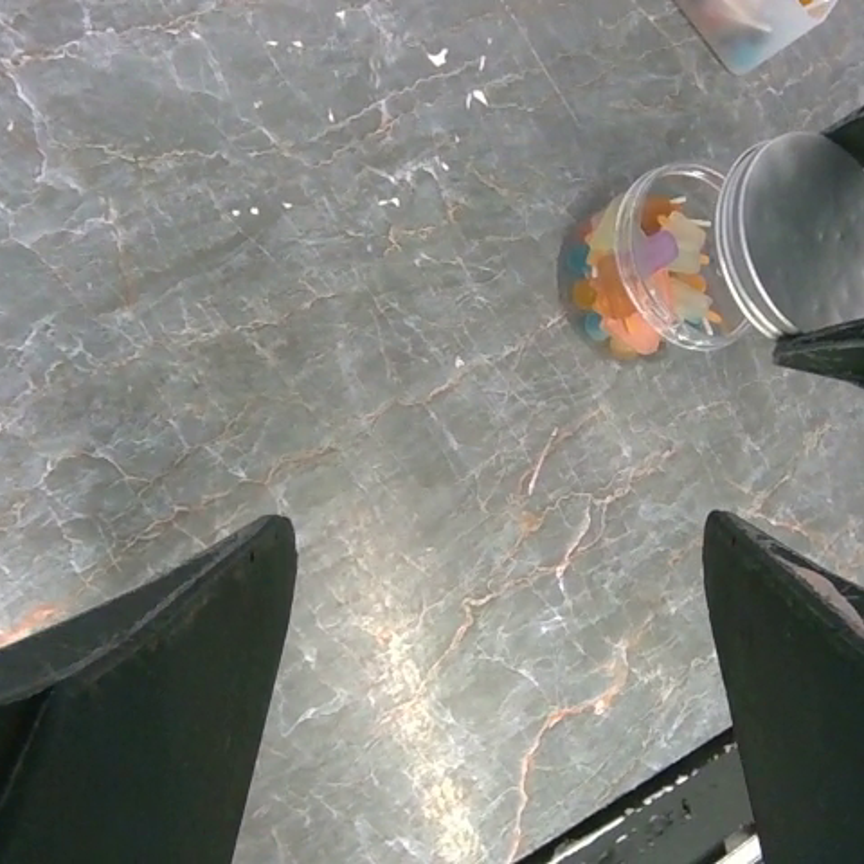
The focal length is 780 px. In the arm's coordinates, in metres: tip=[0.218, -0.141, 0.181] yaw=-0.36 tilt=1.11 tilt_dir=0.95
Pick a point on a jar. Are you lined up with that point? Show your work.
Jar: at (719, 256)
Going straight down, the gripper lands at: (296, 549)
Offset right in the image ≈ 0.128 m
Offset up in the image ≈ 0.105 m
Image right, in the arm's axes = (cos(yaw), sin(yaw)) = (cos(-0.36), sin(-0.36)) = (0.936, -0.352)
Image up, in the arm's axes = (-sin(yaw), cos(yaw)) = (0.352, 0.936)
Move = offset right × image right + offset up × image up = 0.128 × (0.936, -0.352) + 0.105 × (0.352, 0.936) = (0.157, 0.053) m
Target = tip + move = (0.218, -0.141) + (0.157, 0.053) = (0.375, -0.088) m
Distance to move = √(0.157² + 0.053²) = 0.166 m
Lined up (within 0.02 m)? 0.166 ≥ 0.02, so no
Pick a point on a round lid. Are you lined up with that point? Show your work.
Round lid: at (814, 225)
Going straight down, the gripper lands at: (296, 549)
Offset right in the image ≈ 0.163 m
Offset up in the image ≈ 0.118 m
Image right, in the arm's axes = (cos(yaw), sin(yaw)) = (cos(-0.36), sin(-0.36)) = (0.936, -0.352)
Image up, in the arm's axes = (-sin(yaw), cos(yaw)) = (0.352, 0.936)
Move = offset right × image right + offset up × image up = 0.163 × (0.936, -0.352) + 0.118 × (0.352, 0.936) = (0.194, 0.053) m
Target = tip + move = (0.218, -0.141) + (0.194, 0.053) = (0.412, -0.088) m
Distance to move = √(0.194² + 0.053²) = 0.201 m
Lined up (within 0.02 m)? 0.201 ≥ 0.02, so no
